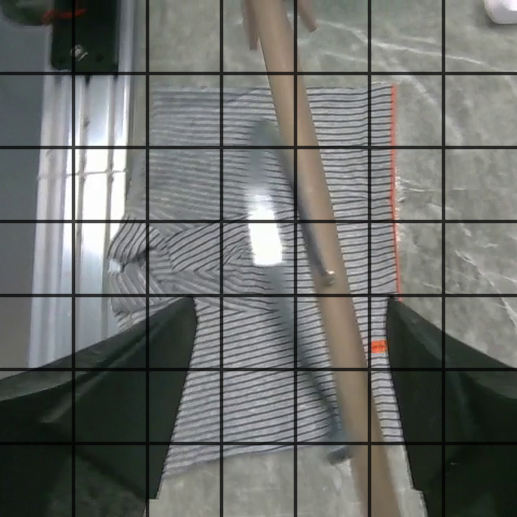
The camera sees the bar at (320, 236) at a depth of 12.4 cm.
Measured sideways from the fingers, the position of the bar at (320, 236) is 1.0 cm to the right.
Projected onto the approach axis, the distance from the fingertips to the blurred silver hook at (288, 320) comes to 11.9 cm.
